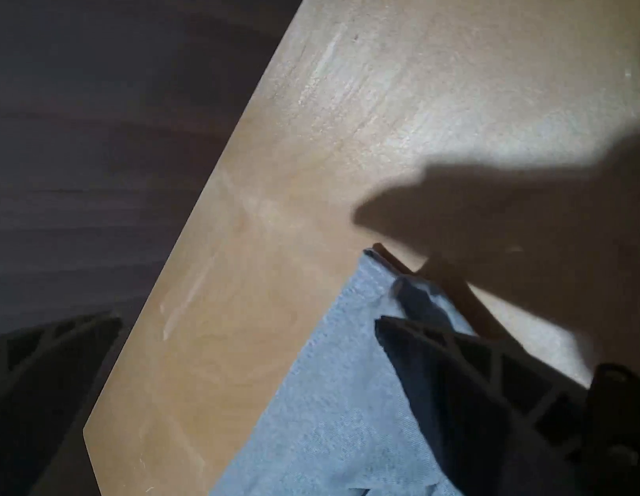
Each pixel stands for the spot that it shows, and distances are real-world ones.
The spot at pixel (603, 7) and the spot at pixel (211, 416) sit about 34.3 centimeters from each other.
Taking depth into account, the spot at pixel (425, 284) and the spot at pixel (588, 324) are 5.7 centimeters apart.
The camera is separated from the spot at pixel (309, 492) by 22.5 centimeters.
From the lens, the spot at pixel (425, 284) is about 15.3 centimeters away.
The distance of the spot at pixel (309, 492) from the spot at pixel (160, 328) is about 20.9 centimeters.
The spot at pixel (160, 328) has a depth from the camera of 35.8 centimeters.
